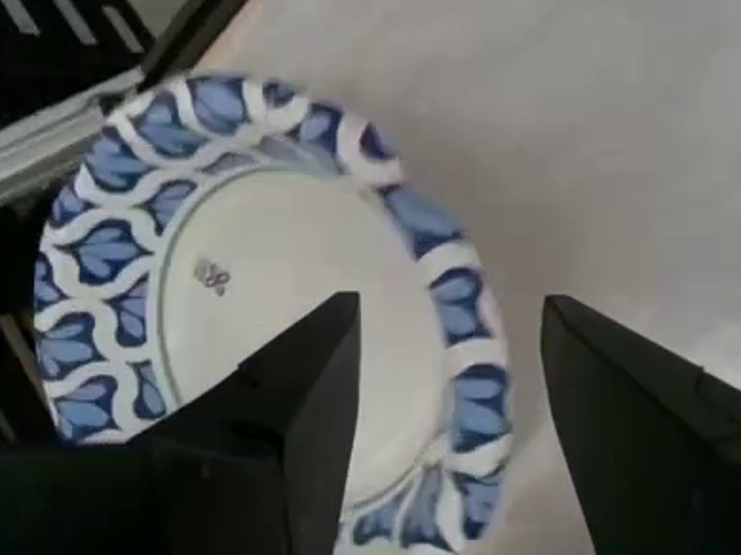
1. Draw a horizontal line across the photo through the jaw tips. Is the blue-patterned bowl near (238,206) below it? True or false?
False.
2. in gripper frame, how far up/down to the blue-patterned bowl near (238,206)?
Down: 2.2 cm.
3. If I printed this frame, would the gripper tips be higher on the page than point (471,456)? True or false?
True.
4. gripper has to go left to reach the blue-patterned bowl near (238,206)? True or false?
True.
